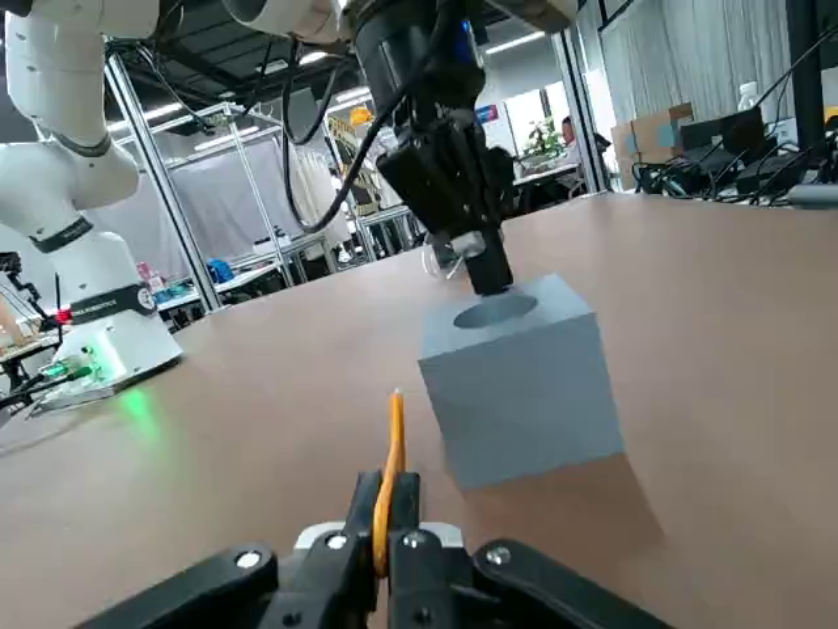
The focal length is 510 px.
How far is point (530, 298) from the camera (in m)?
0.29
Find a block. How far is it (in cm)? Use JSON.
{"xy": [513, 367], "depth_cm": 24.8}
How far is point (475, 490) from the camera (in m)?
0.27
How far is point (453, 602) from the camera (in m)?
0.08
